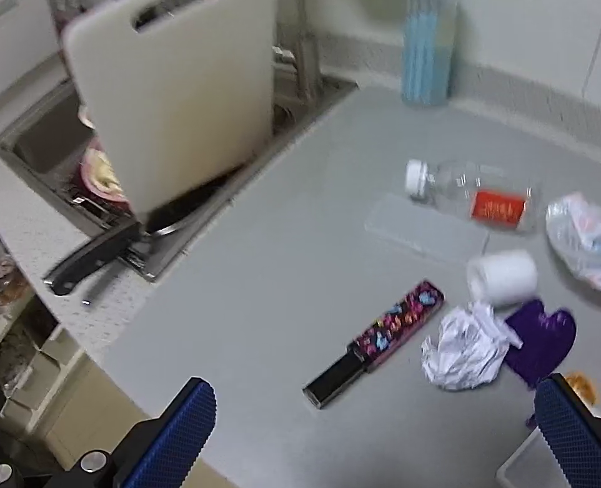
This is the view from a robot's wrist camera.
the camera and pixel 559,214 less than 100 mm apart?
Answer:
No.
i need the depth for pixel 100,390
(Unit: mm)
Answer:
Around 1182 mm.
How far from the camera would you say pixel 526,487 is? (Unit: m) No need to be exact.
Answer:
Around 0.19 m.
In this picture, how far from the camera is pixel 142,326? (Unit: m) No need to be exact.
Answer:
Around 0.32 m.
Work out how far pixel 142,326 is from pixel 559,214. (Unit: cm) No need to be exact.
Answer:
Around 39 cm.
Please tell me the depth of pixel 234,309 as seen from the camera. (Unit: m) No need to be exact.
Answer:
Around 0.32 m.
